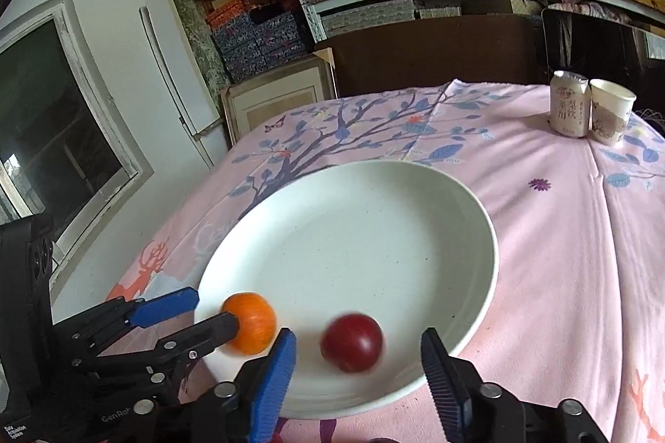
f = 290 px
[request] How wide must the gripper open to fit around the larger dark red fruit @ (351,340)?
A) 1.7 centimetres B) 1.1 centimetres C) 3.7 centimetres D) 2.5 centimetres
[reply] C)
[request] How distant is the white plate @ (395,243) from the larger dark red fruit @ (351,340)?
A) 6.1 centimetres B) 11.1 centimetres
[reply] B)
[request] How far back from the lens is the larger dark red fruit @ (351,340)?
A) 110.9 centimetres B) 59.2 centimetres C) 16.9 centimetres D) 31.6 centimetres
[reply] C)
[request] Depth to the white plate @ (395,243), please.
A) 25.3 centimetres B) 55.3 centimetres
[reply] A)
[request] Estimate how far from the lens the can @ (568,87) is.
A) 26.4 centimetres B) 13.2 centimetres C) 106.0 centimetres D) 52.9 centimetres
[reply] A)
